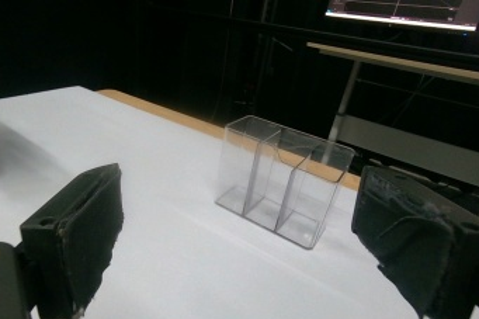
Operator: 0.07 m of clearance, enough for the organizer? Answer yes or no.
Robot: no
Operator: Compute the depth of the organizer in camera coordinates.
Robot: roughly 0.306 m
